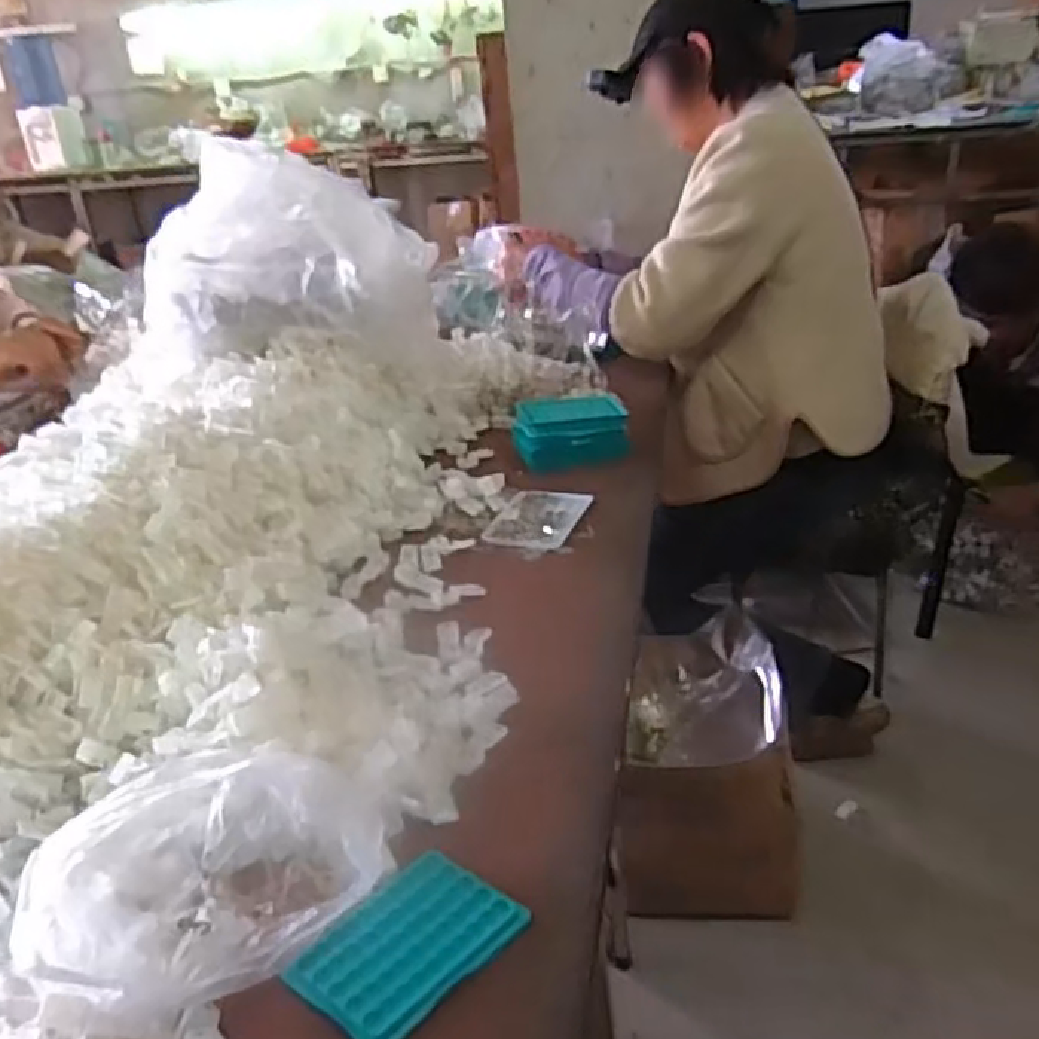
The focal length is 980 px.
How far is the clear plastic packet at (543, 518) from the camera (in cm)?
111.7
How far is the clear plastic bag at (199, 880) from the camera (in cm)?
61.0
